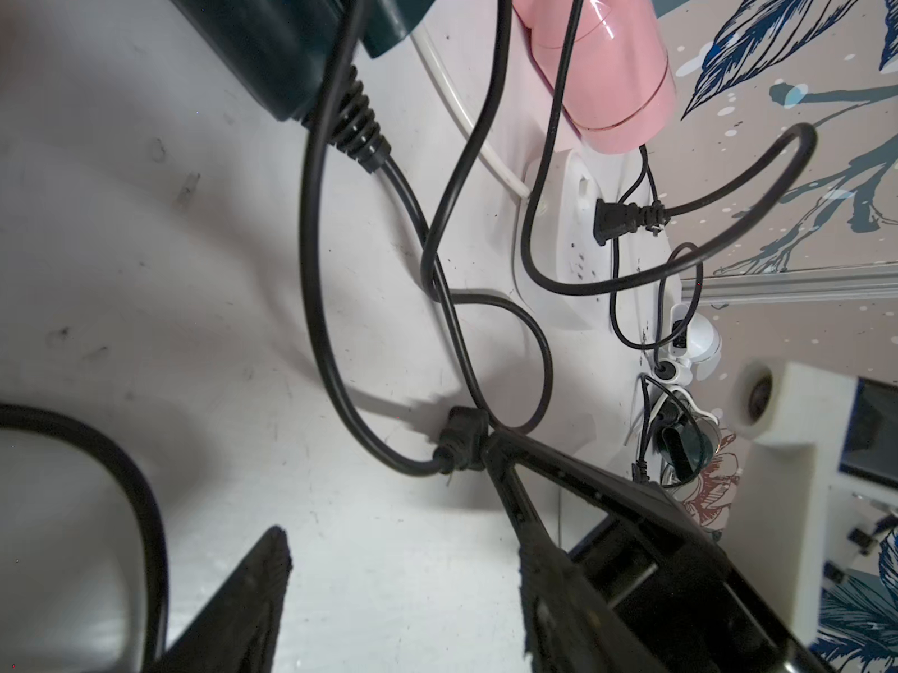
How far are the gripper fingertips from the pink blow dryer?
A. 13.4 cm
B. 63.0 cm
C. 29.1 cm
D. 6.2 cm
C.
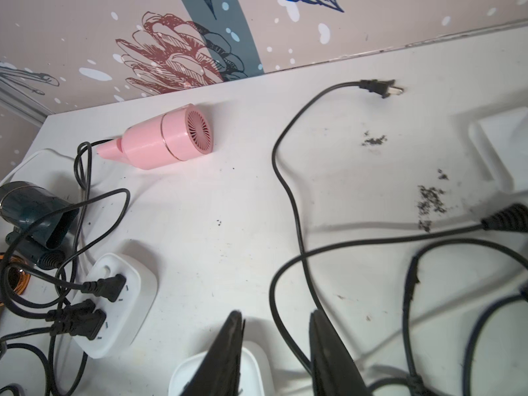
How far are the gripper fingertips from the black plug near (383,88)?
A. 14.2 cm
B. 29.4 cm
B.
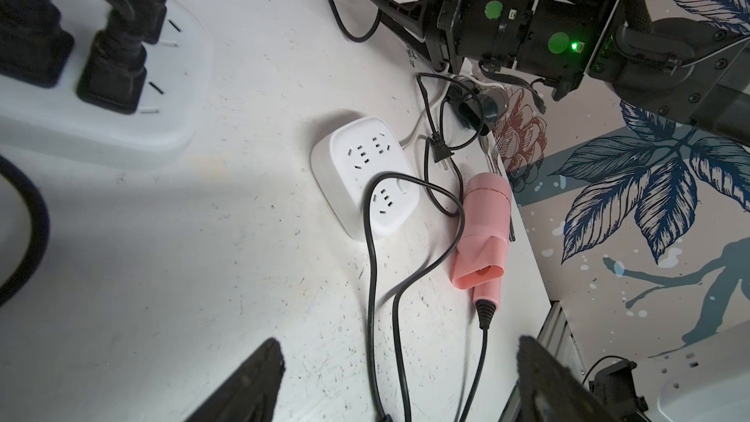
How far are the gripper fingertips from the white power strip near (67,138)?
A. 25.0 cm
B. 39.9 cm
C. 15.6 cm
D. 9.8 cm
C.
